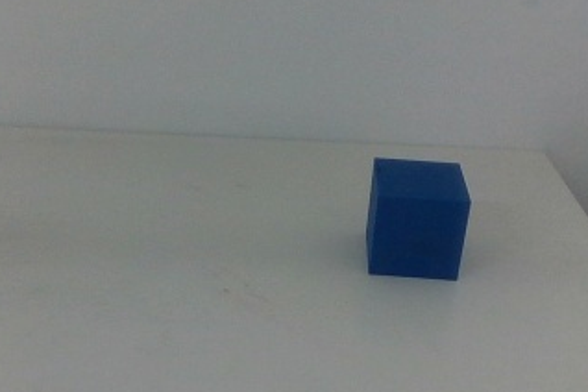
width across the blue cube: 5.3 centimeters.
